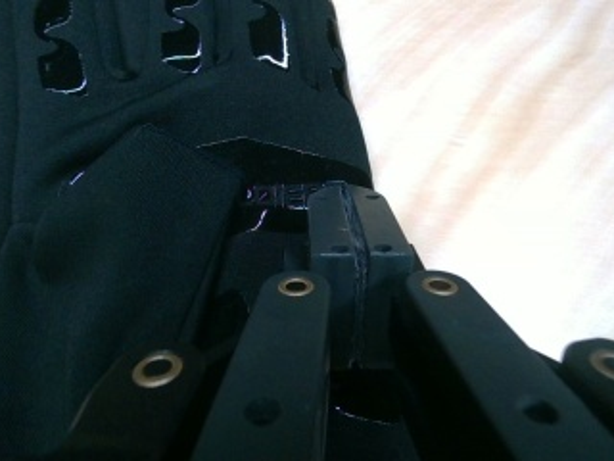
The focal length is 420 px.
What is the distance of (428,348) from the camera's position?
0.213ft

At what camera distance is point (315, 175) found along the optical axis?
10.7cm

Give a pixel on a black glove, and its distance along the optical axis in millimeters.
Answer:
[146,193], 99 millimeters

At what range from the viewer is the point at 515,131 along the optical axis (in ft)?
0.448

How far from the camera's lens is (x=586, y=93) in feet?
0.485

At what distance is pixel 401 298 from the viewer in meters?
0.076

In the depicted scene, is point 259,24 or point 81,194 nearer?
point 81,194

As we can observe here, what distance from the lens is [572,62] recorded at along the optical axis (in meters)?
0.152

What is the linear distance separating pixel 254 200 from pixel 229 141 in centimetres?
1.7

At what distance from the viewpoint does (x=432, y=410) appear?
0.212 ft

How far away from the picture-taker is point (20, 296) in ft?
0.294

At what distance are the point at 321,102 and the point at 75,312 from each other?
0.080 meters

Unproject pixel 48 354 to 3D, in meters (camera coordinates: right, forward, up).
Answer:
(-0.054, 0.087, -0.026)

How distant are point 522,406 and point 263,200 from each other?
7.1 cm

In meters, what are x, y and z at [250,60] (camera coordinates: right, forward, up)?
(-0.016, 0.118, 0.048)

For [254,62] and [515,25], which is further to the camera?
[515,25]

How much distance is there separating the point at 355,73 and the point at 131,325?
9.8 centimetres

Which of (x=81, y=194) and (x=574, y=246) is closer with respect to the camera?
(x=81, y=194)
